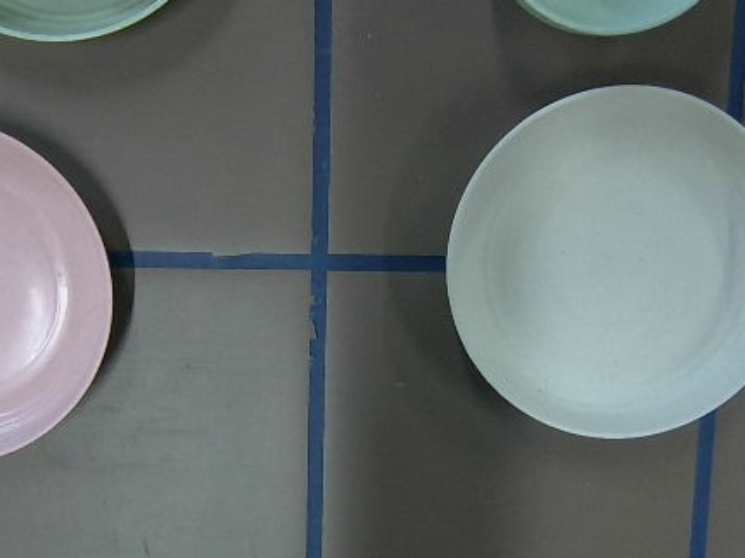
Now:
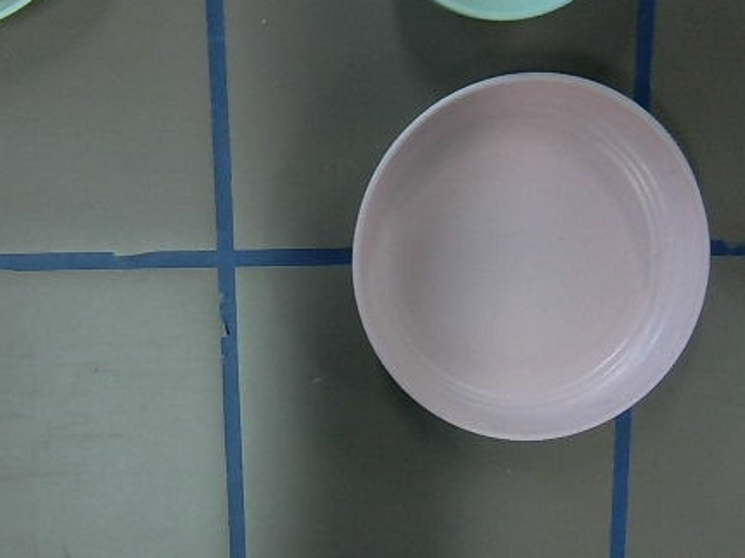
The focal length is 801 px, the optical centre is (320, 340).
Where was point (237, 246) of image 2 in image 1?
[331, 250]
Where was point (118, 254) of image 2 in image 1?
[216, 255]
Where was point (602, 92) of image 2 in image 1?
[696, 104]
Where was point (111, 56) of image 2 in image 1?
[221, 65]
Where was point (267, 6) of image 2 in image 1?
[371, 21]
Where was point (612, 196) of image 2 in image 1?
[703, 212]
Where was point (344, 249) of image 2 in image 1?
[434, 256]
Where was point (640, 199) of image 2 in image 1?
[731, 216]
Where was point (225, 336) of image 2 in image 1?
[314, 337]
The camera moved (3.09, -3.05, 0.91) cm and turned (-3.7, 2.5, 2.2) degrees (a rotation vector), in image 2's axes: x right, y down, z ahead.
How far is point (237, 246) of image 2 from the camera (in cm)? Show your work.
Same point in image 1: (331, 250)
Lens distortion: small
With the camera's turn undone = (331, 250) rotated by (3.7, -2.5, -2.2) degrees = (291, 197)
Parallax in x = 291 − 237 = 54 px
Pixels from centre = 291 − 320 = -29 px
Depth = (focal length × move right − pixels from centre × move ahead) / parallax = (801 × 3.09 − (-29) × 0.91) / 54 = (2475.09 − (-26.39)) / 54 = 2501.48 / 54 = 46.3 cm
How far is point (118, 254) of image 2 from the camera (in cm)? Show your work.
Same point in image 1: (216, 255)
Lens distortion: small
With the camera's turn undone = (216, 255) rotated by (3.7, -2.5, -2.2) degrees = (175, 206)
Parallax in x = 175 − 118 = 57 px
Pixels from centre = 175 − 320 = -145 px
Depth = (focal length × move right − pixels from centre × move ahead) / parallax = (801 × 3.09 − (-145) × 0.91) / 57 = (2475.09 − (-131.95)) / 57 = 2607.04 / 57 = 45.7 cm
